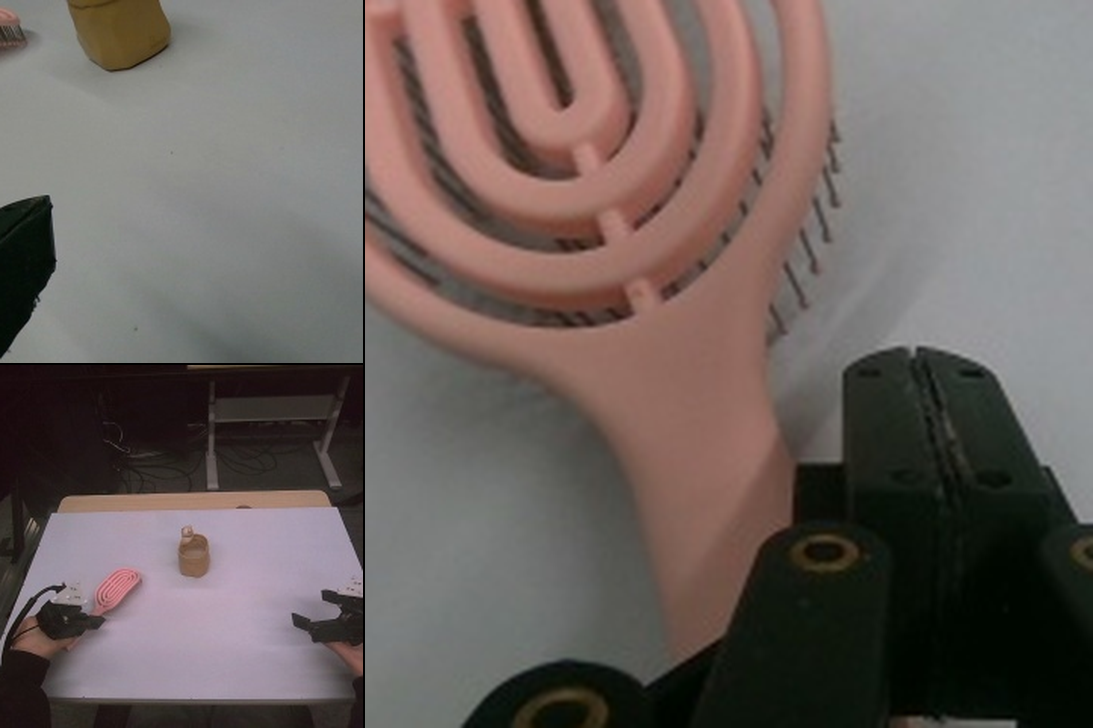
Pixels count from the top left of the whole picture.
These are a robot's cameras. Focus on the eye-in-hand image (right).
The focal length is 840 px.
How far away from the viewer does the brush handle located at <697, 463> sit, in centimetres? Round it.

9

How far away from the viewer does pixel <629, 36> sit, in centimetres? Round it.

9

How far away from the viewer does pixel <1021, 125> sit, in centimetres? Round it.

14

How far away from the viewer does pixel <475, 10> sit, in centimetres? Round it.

10

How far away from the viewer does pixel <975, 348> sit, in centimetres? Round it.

13

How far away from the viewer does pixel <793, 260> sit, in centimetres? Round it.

14

